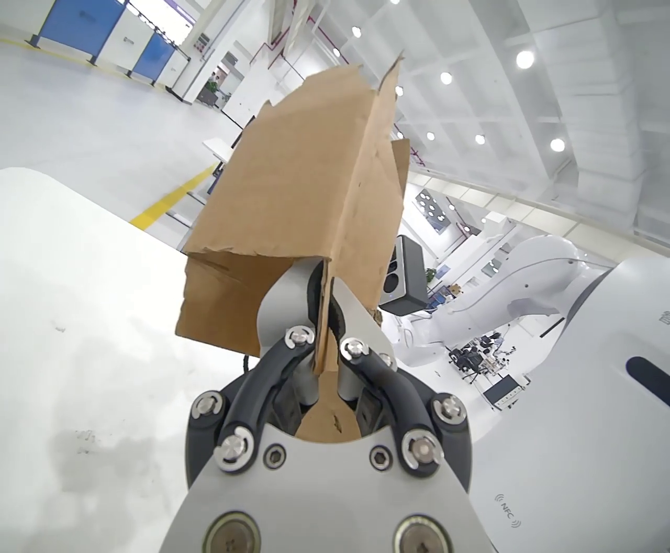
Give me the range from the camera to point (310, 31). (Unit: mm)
~6192 millimeters
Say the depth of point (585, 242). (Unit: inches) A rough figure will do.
~178 inches
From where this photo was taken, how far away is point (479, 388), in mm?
~4982 millimeters
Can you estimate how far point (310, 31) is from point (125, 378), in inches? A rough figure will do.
~352 inches
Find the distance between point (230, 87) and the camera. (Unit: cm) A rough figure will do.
~595 centimeters
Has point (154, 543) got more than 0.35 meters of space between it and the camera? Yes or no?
no
